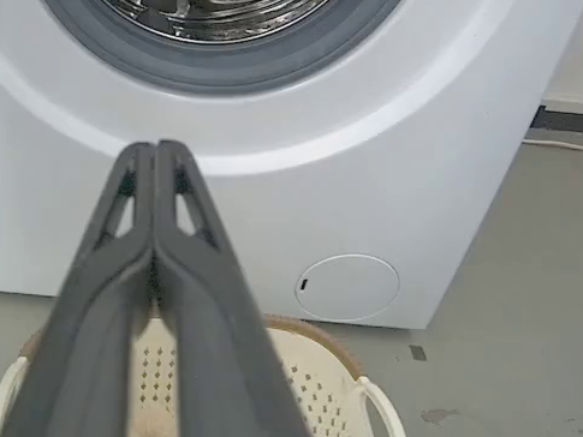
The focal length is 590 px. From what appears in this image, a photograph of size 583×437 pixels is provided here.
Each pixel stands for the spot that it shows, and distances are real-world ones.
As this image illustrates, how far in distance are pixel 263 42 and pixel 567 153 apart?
87.1 centimetres

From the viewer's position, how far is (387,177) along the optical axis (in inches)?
23.74

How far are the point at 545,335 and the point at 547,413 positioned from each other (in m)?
0.119

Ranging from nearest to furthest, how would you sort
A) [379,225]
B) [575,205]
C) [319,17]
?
[319,17]
[379,225]
[575,205]

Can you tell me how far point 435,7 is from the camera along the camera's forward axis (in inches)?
20.09

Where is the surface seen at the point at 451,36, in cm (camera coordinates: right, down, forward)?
(13.6, -15.8, 52.8)

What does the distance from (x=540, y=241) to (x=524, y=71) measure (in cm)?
51.5

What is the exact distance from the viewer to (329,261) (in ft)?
2.217

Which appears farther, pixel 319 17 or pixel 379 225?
pixel 379 225

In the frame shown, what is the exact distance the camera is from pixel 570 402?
780mm

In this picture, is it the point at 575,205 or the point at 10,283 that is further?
the point at 575,205

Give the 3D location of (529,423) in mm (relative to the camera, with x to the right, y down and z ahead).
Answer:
(254, 221, 745)

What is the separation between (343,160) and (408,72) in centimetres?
10.1

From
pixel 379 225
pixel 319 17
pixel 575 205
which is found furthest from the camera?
pixel 575 205

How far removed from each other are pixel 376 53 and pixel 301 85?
72 millimetres

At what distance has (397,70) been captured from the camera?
54.4cm

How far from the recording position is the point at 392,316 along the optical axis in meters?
0.750

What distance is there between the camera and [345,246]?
662 mm

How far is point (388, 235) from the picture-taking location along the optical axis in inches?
25.84

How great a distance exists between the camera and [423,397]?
73.8 centimetres

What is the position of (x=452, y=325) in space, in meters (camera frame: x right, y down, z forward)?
(0.196, 0.133, 0.830)

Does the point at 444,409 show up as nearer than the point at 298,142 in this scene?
No

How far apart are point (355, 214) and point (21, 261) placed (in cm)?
36.6
